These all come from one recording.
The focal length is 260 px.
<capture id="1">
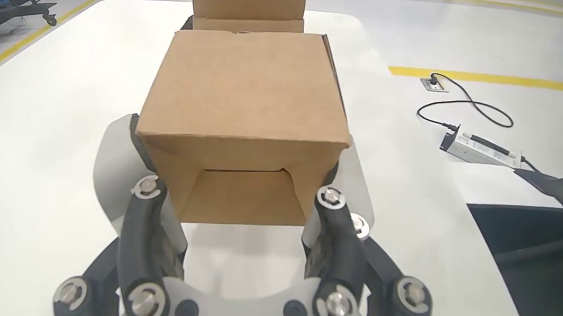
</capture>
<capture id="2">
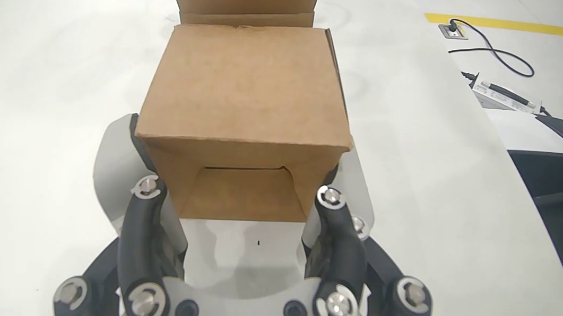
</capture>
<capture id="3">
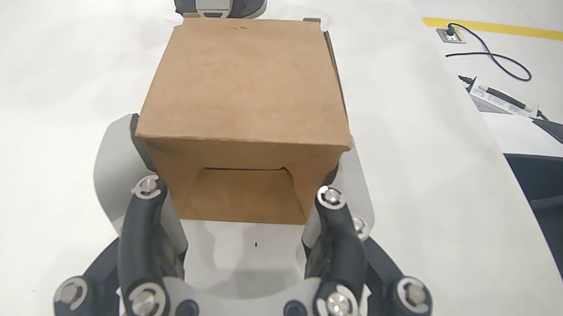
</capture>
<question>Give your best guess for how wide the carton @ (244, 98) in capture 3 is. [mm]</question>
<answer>79mm</answer>
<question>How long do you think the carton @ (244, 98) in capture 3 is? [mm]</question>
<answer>114mm</answer>
